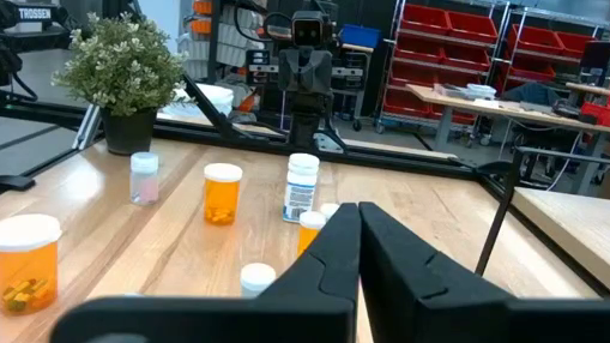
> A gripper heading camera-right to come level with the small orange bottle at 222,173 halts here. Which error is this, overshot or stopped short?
Overshot
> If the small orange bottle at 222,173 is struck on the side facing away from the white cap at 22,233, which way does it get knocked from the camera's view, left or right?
Left
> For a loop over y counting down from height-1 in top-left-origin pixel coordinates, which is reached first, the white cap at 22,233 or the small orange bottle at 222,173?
The white cap
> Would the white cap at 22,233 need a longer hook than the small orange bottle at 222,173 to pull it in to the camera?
No
